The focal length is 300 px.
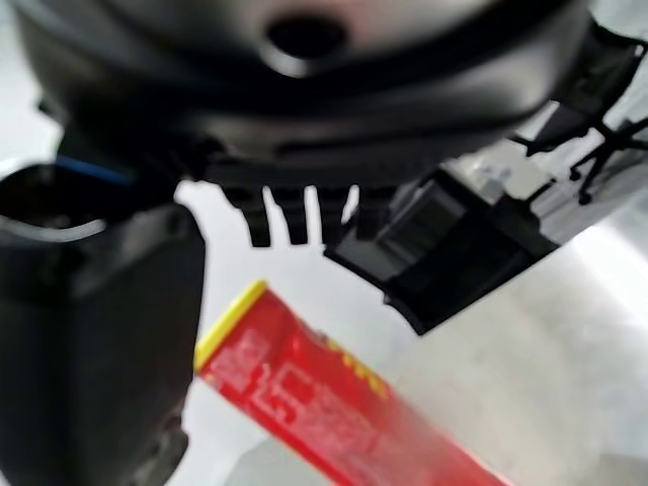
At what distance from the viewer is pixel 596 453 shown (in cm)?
15.2

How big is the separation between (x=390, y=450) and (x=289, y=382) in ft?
0.181

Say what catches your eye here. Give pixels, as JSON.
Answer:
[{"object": "can", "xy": [334, 395]}]

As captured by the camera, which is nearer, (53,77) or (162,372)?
(53,77)

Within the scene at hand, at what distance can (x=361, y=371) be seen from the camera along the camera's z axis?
16.3 centimetres

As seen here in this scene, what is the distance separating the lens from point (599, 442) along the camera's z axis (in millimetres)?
153

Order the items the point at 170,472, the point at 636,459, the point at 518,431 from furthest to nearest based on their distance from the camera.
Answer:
1. the point at 518,431
2. the point at 636,459
3. the point at 170,472

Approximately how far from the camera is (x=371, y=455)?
0.137 metres

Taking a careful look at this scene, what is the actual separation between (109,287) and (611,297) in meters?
0.274

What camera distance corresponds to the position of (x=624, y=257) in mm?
213

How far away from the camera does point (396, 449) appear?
0.455 feet

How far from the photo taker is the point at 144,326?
0.201ft

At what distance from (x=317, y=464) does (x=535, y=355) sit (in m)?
0.184

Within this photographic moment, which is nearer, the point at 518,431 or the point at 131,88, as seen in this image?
the point at 131,88

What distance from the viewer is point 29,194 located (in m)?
0.050

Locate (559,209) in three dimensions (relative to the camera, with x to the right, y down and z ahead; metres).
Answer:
(1.249, -0.234, 1.616)

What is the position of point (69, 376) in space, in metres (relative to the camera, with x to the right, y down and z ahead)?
(-0.041, 0.020, 0.050)

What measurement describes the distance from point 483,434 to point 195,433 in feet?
2.209
